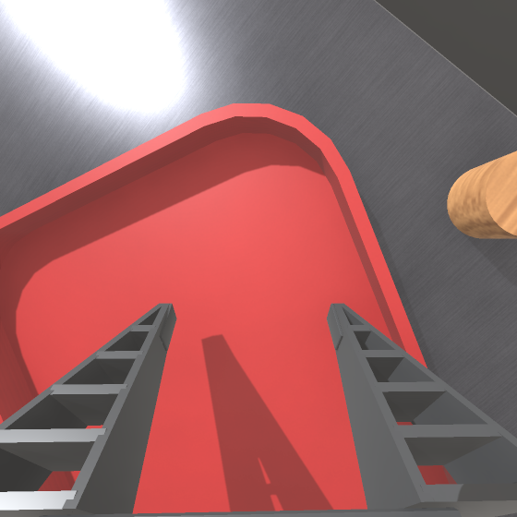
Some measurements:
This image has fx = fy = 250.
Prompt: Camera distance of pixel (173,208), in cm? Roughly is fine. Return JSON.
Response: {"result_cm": 11}

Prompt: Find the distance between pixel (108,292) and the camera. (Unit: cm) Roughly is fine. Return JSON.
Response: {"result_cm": 12}

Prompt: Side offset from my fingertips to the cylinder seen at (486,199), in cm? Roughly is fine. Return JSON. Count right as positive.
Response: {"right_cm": 8}

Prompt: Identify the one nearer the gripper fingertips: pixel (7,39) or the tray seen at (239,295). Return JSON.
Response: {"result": "tray seen at (239,295)"}

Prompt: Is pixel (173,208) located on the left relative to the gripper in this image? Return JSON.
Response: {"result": true}

